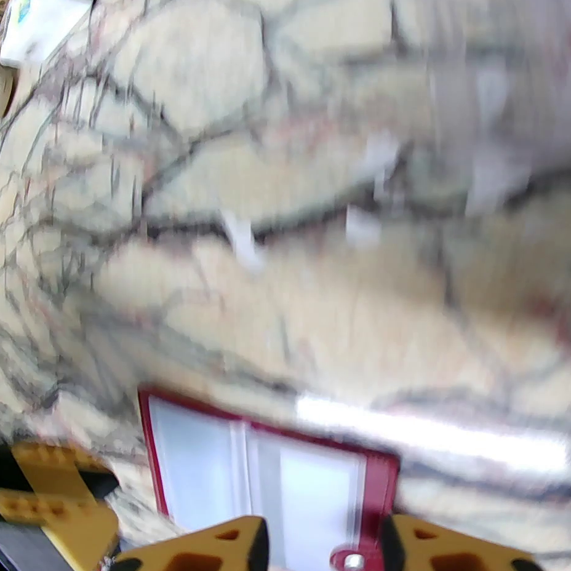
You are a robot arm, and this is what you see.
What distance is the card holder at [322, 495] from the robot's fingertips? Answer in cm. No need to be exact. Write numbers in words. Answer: ten centimetres
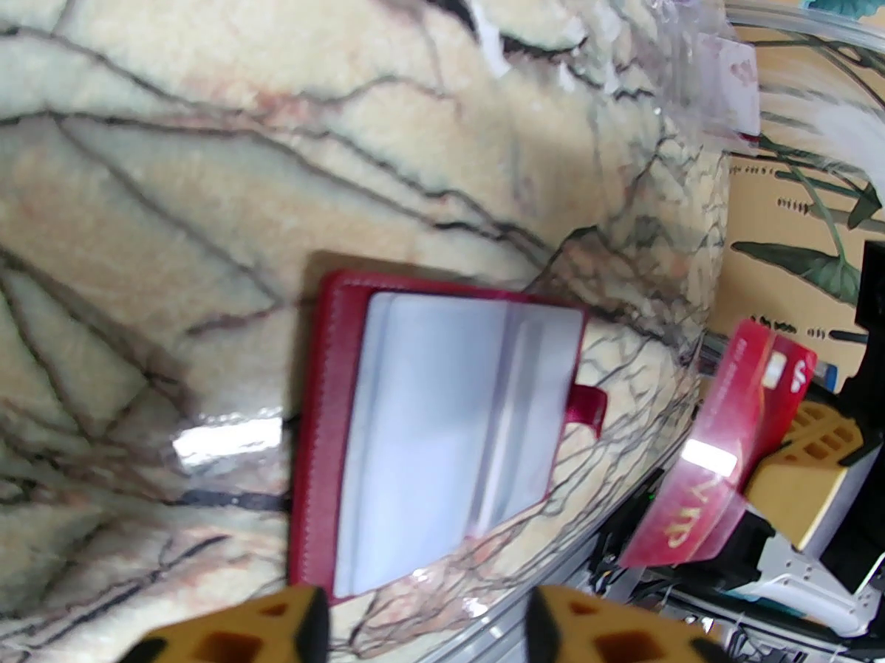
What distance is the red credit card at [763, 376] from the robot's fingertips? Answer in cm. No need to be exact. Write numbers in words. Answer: twelve centimetres
